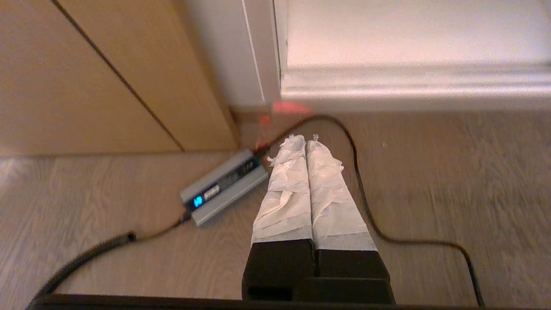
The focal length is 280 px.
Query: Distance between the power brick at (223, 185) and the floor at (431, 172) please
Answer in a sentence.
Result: I'd say 54.6 cm.
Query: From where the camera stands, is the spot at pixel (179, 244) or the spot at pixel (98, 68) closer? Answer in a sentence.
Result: That would be the spot at pixel (98, 68).
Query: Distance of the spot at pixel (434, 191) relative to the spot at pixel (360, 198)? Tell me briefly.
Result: Just about 19.1 cm.
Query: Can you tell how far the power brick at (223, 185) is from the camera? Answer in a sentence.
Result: Its depth is about 71.1 cm.
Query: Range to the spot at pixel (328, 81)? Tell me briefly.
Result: Maybe 80.5 cm.
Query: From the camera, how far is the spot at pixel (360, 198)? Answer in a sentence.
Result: It's about 71.7 cm away.
